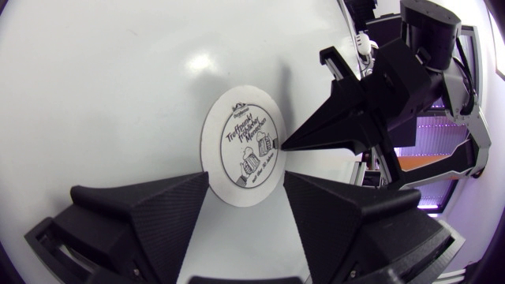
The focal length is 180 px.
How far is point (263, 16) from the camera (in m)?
0.170
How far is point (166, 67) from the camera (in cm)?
9.9
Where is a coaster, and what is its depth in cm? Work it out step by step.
Location: (245, 146)
Edge pixels: (243, 86), (243, 207)
Span in pixels = 207 - 86 = 121 px
Physical span: about 10.0 cm
Depth = focal length * physical span / span in pixels = 180 * 10.0 / 121 = 14.9 cm
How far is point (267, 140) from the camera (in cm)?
16.4
